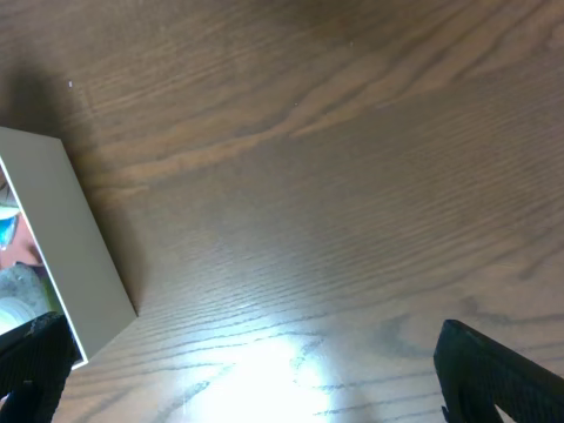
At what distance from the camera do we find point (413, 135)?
0.340 m

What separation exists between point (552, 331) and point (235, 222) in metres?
0.290

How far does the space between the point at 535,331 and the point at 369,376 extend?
147mm

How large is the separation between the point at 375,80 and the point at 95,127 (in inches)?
10.18

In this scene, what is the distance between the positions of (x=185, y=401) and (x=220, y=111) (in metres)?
0.277

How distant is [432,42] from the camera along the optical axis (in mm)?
335

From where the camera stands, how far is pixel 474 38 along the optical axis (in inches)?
13.14

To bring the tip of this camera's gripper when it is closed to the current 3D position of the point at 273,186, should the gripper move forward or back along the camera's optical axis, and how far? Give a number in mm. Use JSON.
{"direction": "forward", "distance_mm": 251}

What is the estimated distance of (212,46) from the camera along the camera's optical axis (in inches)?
13.32

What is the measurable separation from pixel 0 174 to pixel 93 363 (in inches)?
7.79

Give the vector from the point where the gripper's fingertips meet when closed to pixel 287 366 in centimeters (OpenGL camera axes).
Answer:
(1.3, -10.9, -26.0)

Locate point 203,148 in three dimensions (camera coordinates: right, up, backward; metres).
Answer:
(-0.072, 0.058, -0.344)

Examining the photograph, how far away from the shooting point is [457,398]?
89 millimetres

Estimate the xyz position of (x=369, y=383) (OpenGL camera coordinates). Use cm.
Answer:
(7.9, -15.6, -35.4)

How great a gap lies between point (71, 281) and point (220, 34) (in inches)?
9.65

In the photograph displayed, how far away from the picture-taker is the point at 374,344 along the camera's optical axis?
0.352 meters

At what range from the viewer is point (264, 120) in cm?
34.2

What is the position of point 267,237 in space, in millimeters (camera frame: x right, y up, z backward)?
(-14, -24, -348)

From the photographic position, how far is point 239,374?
356 millimetres

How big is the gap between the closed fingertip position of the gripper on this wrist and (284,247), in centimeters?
25.4

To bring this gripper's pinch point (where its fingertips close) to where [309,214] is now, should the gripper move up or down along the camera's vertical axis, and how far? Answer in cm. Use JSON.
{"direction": "up", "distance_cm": 3.2}

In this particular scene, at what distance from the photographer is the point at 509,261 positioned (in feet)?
1.131
